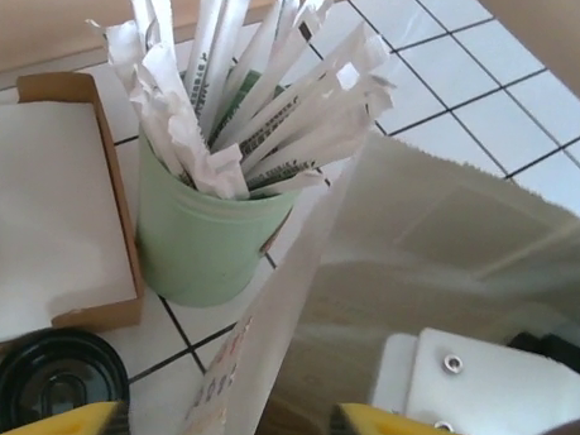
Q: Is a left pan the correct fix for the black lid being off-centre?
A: yes
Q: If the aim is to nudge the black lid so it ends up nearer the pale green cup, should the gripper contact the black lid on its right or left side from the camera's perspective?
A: left
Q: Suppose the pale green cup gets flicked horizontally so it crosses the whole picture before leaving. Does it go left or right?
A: right
